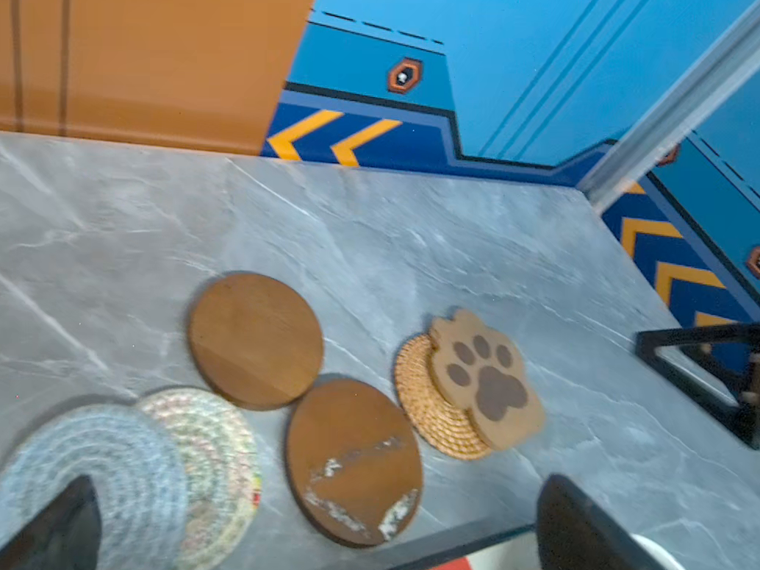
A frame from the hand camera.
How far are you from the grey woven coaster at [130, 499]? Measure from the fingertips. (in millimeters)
roughly 246 millimeters
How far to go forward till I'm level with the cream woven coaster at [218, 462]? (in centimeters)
roughly 16.9 centimeters
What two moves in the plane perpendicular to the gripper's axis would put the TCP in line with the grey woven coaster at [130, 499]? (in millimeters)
left 109 millimeters, then down 177 millimeters
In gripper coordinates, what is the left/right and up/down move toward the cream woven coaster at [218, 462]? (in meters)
left 0.065 meters, then down 0.194 meters
